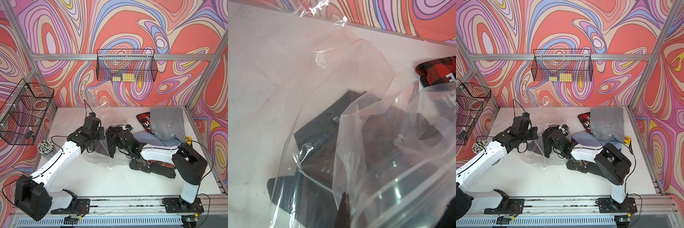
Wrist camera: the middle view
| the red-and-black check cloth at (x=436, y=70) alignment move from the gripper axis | Right 250mm and up 32mm |
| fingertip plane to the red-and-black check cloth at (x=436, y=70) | 354mm |
